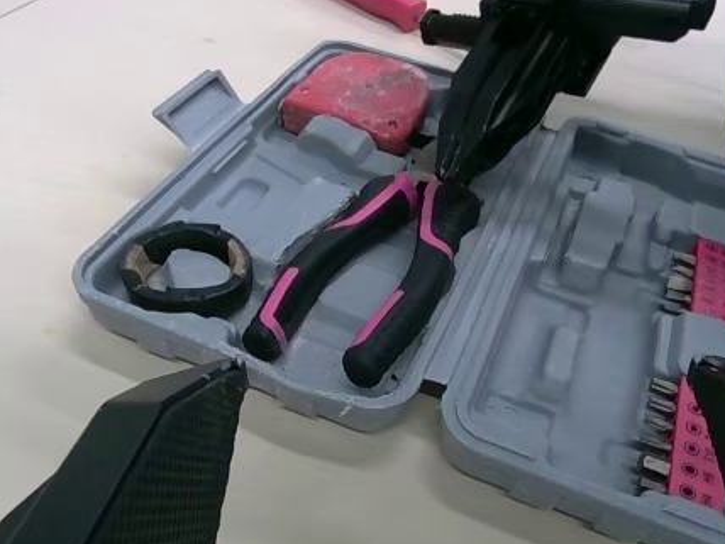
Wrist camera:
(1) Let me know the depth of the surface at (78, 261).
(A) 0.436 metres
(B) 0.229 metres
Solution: B
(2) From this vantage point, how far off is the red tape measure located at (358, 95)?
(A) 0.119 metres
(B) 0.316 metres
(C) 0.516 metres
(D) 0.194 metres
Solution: B
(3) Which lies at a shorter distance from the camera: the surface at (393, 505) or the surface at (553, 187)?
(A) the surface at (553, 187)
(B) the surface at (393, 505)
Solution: B
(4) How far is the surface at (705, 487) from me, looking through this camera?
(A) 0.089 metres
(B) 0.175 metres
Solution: B
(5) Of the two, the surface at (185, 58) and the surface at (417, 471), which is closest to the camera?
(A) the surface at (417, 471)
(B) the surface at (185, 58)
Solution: A
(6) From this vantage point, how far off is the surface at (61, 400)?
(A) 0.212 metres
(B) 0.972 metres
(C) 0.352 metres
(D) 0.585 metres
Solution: A
